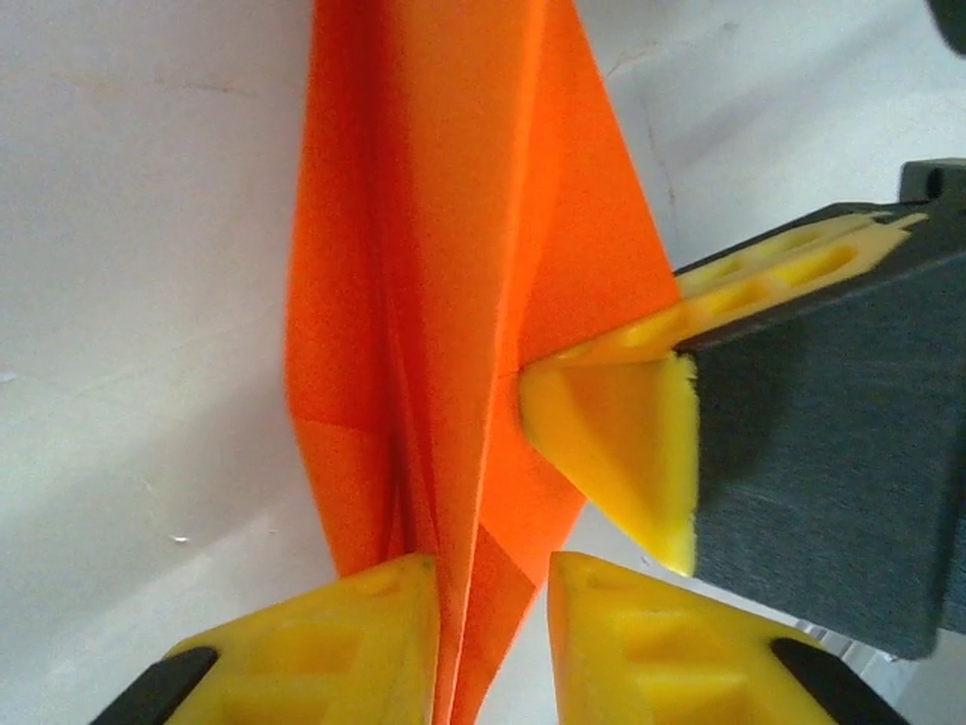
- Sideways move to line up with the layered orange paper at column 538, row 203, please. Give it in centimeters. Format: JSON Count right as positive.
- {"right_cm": 0.7}
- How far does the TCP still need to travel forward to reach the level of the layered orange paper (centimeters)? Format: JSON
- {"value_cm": 2.5}
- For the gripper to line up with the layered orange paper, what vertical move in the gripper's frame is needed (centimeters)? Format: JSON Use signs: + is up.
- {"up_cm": 5.4}
